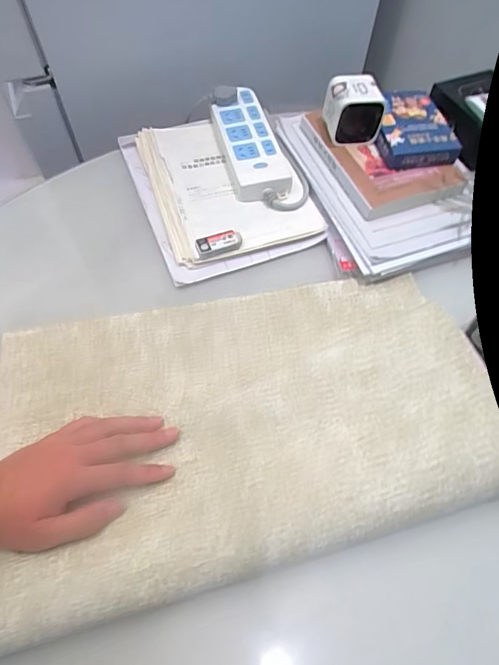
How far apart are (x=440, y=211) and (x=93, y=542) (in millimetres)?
543

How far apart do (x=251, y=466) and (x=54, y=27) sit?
0.775 m

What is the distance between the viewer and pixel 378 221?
547mm

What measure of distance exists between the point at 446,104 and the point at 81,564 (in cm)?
72.2

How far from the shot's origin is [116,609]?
1.083 ft

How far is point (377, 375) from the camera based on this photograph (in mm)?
413

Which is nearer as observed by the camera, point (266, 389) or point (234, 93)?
point (266, 389)

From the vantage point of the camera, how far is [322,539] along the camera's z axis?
34.7cm

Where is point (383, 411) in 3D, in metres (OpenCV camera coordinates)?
(0.125, 0.073, 0.397)

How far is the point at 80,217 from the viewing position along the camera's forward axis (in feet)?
2.004

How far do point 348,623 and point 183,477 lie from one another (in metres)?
0.190

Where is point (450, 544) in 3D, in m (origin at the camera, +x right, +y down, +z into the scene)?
(0.180, 0.190, 0.381)

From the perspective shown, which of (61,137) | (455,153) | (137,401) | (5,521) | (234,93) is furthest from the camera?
(61,137)

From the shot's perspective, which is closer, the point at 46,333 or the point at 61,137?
the point at 46,333

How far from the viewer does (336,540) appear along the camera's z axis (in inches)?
13.78

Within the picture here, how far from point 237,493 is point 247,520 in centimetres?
2.6

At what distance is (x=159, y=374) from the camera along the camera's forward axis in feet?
1.530

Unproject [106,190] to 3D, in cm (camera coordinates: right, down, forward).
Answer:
(-20.9, -20.8, 62.1)

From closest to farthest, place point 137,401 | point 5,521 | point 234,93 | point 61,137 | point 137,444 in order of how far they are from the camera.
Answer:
point 5,521
point 137,444
point 137,401
point 234,93
point 61,137

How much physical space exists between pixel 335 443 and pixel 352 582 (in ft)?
0.409

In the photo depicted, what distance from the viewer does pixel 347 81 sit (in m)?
0.549

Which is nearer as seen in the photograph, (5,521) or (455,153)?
(5,521)

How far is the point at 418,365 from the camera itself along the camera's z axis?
41.3 cm
